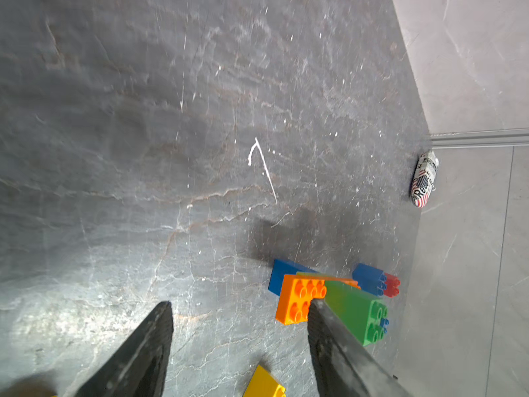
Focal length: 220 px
How far left/right must the TCP travel to sit in line with the green brick at (x=360, y=310)?
1: right by 9.5cm
2: left by 9.5cm
1
what depth is the green brick at (x=360, y=310) at
1: 17.3cm
2: 37.9cm
1
